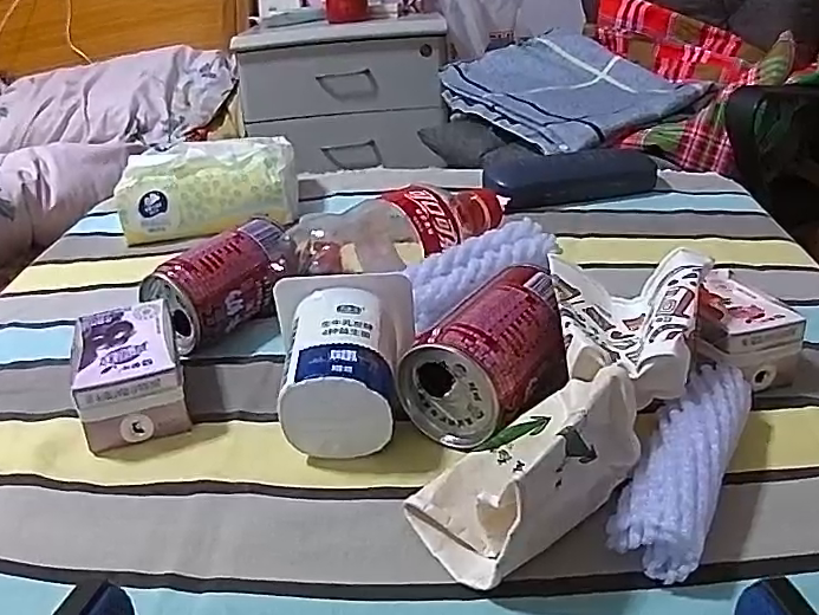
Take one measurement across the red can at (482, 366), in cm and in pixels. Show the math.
Real span ≈ 7.9 cm
Opposite edges: (412, 421), (557, 309)
Span in the image = √((557 − 412)² + (421 − 309)²) = 183 px
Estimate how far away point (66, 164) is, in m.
0.824
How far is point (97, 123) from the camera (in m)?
1.173
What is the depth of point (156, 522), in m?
0.264
